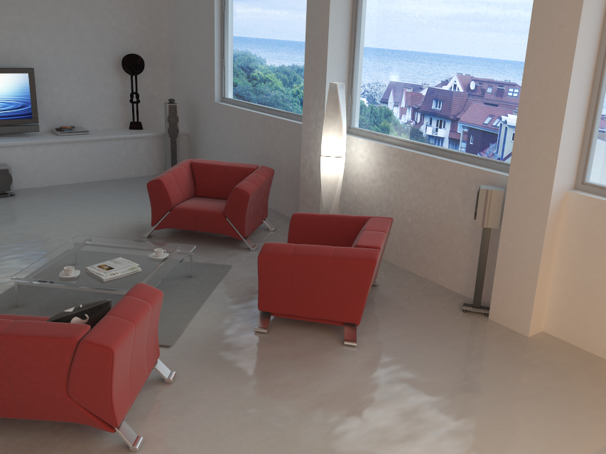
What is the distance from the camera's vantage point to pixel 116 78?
9.64 meters

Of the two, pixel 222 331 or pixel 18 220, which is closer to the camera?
pixel 222 331

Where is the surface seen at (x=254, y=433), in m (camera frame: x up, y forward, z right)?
(-1.22, 3.73, -0.28)

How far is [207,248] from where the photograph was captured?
6.73 metres

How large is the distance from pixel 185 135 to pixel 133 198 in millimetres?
1825

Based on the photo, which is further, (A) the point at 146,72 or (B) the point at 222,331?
(A) the point at 146,72

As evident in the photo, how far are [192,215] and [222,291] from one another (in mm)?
1343

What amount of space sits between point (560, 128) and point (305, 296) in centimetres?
227

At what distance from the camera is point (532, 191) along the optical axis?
15.7 ft

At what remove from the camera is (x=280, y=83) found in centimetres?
789

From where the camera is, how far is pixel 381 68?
252 inches

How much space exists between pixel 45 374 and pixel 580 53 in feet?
13.1

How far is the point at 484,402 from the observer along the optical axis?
4.11m

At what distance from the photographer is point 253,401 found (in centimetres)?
405

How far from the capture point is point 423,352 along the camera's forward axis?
4.73 meters

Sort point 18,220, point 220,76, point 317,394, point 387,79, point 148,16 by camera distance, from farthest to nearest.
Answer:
point 148,16 → point 220,76 → point 18,220 → point 387,79 → point 317,394

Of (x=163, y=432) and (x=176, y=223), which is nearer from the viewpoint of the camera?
(x=163, y=432)

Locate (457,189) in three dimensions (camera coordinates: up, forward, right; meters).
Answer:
(0.34, 5.65, 1.39)

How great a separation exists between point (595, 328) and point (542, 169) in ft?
4.21

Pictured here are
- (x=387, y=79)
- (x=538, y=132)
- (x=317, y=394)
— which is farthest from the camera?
(x=387, y=79)

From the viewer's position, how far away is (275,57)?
7892 mm

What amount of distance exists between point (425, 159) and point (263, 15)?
10.9ft

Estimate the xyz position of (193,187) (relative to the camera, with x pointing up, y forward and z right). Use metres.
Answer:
(0.45, 7.31, -1.26)
